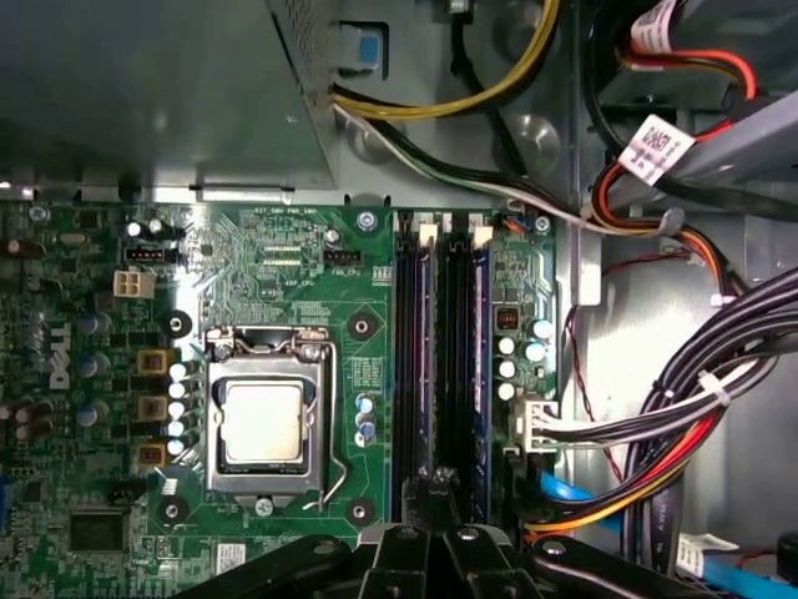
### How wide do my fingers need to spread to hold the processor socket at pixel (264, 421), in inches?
1.2 in

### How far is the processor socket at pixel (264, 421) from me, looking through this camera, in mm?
194 mm

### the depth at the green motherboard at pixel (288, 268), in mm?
202 mm

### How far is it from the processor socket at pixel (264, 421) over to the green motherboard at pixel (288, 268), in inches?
2.4 in

